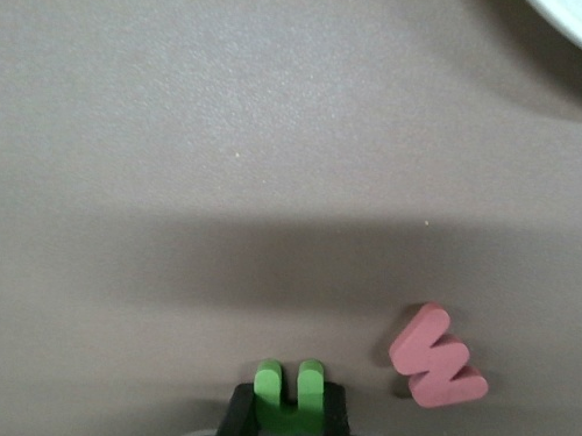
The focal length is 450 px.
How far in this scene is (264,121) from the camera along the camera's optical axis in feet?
0.473

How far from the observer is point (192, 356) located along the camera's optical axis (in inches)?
6.03

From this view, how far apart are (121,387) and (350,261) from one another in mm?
90

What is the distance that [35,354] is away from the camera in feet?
0.507

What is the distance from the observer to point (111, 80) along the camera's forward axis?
0.144 m

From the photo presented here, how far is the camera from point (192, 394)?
0.507ft

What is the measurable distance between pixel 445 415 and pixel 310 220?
85mm

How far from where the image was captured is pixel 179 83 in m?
0.144

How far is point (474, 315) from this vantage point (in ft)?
0.488

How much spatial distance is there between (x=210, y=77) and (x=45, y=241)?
7.5cm

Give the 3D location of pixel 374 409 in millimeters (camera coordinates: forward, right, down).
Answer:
(154, 29, 68)

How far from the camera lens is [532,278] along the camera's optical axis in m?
0.147

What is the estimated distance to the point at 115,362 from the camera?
0.506ft

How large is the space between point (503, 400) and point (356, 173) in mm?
96

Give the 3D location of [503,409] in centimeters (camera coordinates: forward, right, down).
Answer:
(15.2, 7.6, 6.8)

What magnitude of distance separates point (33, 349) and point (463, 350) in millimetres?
144

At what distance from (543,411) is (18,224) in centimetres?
19.0

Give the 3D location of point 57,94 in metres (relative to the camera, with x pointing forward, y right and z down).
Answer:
(0.145, -0.072, -0.038)
